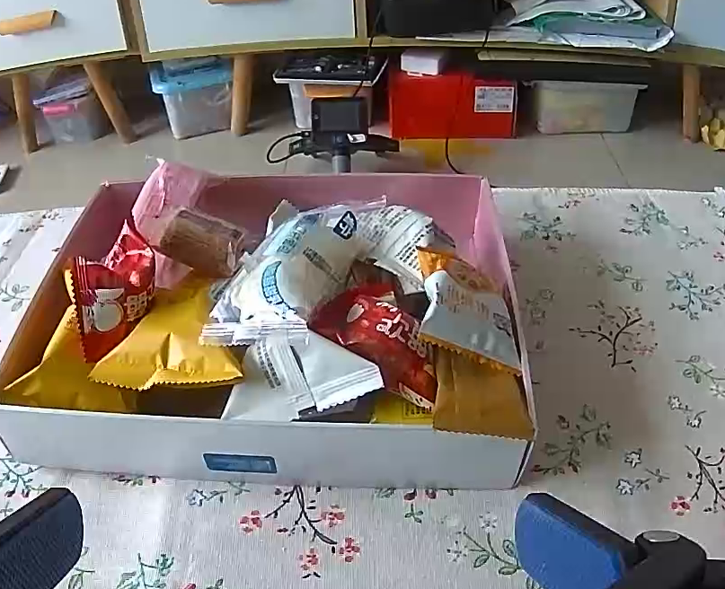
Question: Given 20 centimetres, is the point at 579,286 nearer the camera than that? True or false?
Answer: false

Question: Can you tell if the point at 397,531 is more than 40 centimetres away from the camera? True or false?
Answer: false

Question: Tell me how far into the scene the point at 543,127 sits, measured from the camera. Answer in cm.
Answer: roughly 118.7 centimetres

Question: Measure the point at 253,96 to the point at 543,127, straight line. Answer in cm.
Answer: roughly 54.1 centimetres

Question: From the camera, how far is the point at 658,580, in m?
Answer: roughly 0.076 metres

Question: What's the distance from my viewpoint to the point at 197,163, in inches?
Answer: roughly 45.6 inches

